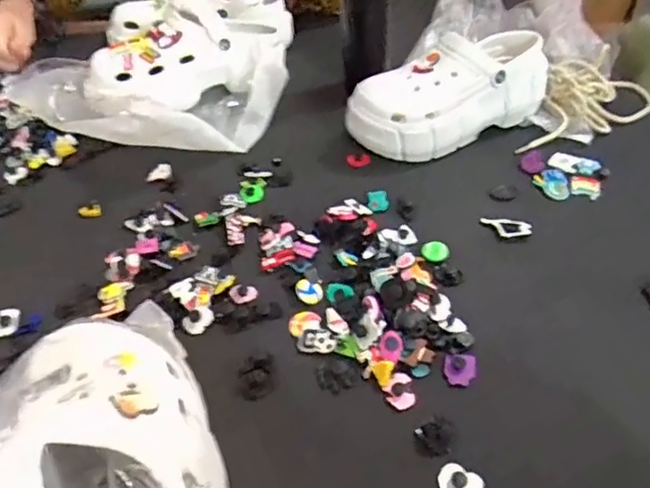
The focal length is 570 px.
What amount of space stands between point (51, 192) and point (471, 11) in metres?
0.66

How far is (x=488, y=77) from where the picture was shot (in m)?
0.63

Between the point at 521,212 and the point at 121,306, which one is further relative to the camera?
the point at 521,212

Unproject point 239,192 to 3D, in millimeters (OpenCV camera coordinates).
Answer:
(-95, -58, 639)

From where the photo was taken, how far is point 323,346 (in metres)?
0.48

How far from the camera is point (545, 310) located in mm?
527

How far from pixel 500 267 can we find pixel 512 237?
0.03 m

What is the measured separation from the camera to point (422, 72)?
629 mm

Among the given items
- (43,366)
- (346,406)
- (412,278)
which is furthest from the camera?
(412,278)

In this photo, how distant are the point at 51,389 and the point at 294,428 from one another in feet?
0.56

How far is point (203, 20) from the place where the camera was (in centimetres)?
73.4

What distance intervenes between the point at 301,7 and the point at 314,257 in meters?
0.52

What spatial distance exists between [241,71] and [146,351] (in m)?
0.47

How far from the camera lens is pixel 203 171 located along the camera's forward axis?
684mm

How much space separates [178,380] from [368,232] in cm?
24.2

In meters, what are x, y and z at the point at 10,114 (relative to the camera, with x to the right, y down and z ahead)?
(-0.425, -0.176, 0.786)

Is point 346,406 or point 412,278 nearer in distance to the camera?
point 346,406

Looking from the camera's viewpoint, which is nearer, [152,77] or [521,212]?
[521,212]

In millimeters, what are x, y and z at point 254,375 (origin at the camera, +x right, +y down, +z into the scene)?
(-56, 106, 462)

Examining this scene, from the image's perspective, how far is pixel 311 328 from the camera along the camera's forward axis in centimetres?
49.1

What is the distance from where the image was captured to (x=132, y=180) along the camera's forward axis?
26.80 inches

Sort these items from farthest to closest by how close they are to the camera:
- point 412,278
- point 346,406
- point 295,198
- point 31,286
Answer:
point 295,198 > point 31,286 > point 412,278 > point 346,406

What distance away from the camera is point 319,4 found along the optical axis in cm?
91.2
